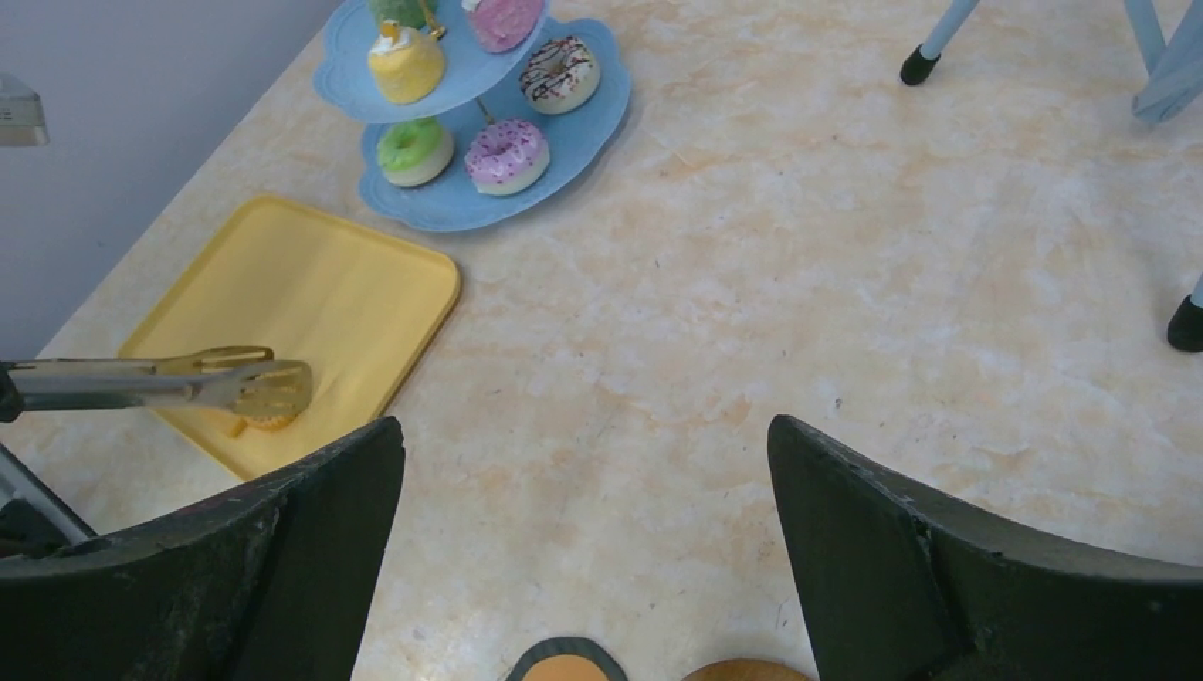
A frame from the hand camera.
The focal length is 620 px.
Query: Compare the depth of the tray located at 302,284 and the yellow pastry located at 407,63; which is closer to the camera? Return JSON.
Result: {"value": "yellow pastry"}
Query: Report the depth value at the purple donut located at 507,148. [centimeters] Return JSON.
Result: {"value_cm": 48.9}
Query: Measure the width of the purple donut located at 507,148 from the image. [centimeters] Return JSON.
Result: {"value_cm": 6.7}
